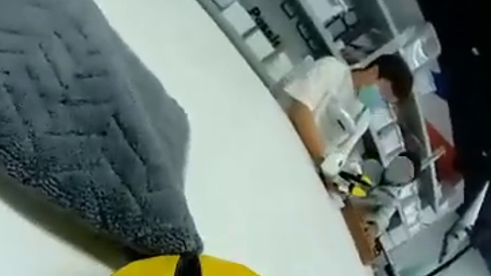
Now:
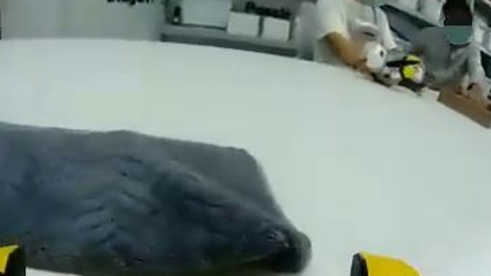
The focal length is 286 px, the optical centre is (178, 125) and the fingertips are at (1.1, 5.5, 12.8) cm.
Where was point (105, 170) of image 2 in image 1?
[41, 16]
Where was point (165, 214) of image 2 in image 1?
[75, 114]
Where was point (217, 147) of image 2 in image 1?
[163, 89]
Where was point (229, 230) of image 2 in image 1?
[144, 200]
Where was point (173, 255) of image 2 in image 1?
[56, 177]
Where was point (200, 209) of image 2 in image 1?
[121, 143]
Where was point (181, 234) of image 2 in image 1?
[82, 155]
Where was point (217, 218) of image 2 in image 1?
[140, 174]
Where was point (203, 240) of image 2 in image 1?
[108, 186]
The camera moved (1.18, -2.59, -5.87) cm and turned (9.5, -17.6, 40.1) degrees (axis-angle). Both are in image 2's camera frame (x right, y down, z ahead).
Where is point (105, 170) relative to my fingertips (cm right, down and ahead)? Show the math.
In image 1: (41, 16)
Lens distortion: significant, but it mostly cancels in the depth
With the camera's turn undone = (41, 16) rotated by (-9.5, 17.6, -40.1) degrees = (117, 143)
Disparity in y = 143 - 170 = -27 px
Pixels from centre = 143 - 125 = 18 px
Depth = (focal length * move down - pixels from centre * move ahead) / disparity = (286 * (-2.59) - 18 * (-5.87)) / (-27) = (-740.74 - (-105.66)) / (-27) = -635.08 / (-27) = 23.5 cm
Right of the camera ~ -6.2 cm
Down from the camera ~ 3.8 cm
Offset = (right, down, depth) - fingertips = (-6.2, 3.8, 23.5) - (1.1, 5.5, 12.8) = (-7.3, -1.7, 10.7) cm
Between the fingers? no
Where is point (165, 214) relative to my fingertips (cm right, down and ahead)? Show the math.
In image 1: (75, 114)
Lens distortion: too large to triangulate
Estimated depth ~ 18.0 cm
Right of the camera ~ -0.9 cm
Down from the camera ~ 5.8 cm
Offset = (right, down, depth) - fingertips = (-0.9, 5.8, 18.0) - (1.1, 5.5, 12.8) = (-2.0, 0.3, 5.2) cm
Between the fingers? no
